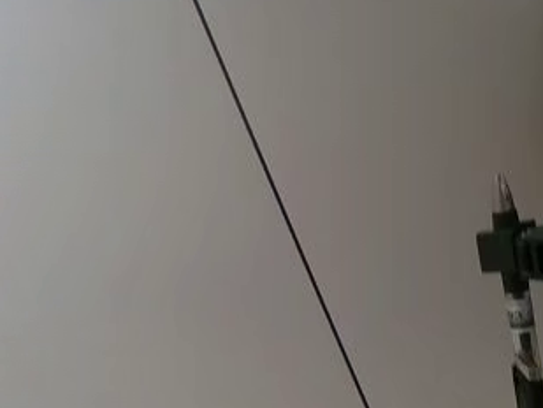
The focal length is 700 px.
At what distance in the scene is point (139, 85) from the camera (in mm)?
540

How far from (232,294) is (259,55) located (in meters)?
0.208

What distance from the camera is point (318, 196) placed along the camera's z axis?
603mm

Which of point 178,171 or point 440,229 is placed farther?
point 440,229

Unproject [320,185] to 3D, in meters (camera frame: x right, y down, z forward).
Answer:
(0.044, -0.015, 0.607)

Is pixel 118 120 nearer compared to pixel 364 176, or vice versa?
pixel 118 120

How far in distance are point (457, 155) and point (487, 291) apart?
143mm

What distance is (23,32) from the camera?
503mm

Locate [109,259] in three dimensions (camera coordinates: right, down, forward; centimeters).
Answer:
(-11.2, 3.9, 49.2)

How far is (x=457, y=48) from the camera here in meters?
0.747

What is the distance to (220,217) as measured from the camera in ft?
1.795

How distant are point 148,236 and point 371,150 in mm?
238

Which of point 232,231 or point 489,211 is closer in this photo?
point 232,231

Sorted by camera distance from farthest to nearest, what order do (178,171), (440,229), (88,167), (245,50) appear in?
(440,229) > (245,50) > (178,171) > (88,167)

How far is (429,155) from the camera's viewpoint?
2.255 feet

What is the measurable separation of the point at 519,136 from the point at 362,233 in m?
0.271

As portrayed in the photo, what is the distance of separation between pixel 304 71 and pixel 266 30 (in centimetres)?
4.8

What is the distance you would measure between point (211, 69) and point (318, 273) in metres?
0.188

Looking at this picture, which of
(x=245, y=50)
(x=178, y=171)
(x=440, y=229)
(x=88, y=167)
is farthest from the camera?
(x=440, y=229)

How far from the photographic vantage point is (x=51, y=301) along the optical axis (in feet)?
1.522

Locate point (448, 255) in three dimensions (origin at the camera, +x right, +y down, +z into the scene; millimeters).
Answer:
(175, 51, 669)

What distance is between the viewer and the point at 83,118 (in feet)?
1.671

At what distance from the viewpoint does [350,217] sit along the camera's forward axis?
61.6 cm
